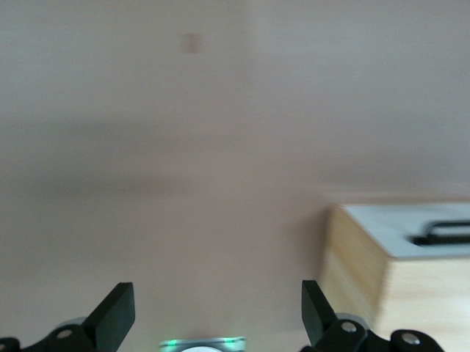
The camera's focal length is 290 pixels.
Check whether the handle at column 431, row 238 sits less than 63 cm away from the jaw tips.
1: No 2: Yes

2

